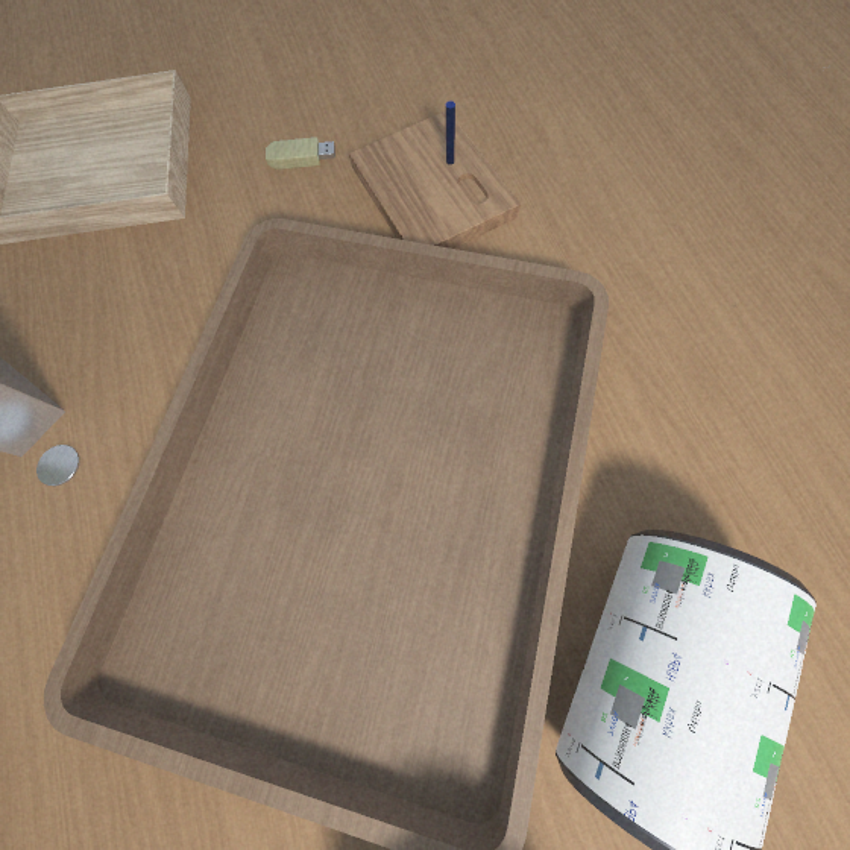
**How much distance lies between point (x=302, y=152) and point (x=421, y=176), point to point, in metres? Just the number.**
0.094

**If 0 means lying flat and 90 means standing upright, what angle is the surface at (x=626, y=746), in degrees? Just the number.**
42

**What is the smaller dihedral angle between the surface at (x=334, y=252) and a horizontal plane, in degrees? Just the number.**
90

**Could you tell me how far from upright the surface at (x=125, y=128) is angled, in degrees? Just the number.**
90

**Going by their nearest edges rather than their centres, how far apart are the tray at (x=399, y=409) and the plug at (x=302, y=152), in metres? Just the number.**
0.077

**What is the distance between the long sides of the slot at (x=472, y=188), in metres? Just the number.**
0.014

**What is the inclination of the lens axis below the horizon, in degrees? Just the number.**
72

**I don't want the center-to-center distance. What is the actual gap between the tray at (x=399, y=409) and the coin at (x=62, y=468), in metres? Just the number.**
0.063

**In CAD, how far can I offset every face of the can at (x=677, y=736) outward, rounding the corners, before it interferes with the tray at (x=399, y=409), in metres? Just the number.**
0.007

